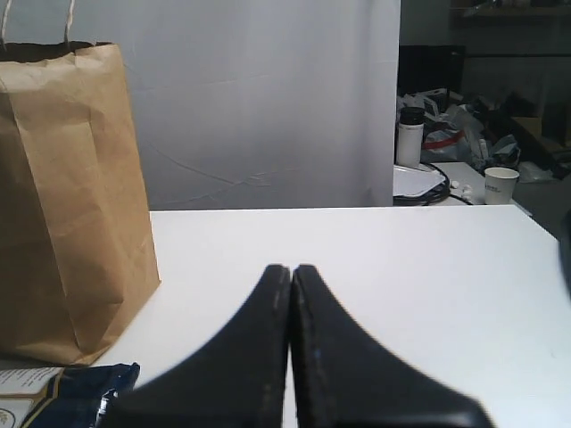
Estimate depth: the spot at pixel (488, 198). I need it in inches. ~41 in.
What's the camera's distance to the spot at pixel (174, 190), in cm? ~95 cm.
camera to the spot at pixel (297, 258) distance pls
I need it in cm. ~56 cm.
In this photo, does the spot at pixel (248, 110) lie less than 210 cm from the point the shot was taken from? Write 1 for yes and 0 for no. 1
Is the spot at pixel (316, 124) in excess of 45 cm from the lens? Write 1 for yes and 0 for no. 1
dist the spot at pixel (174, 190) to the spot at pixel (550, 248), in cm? ~70 cm.
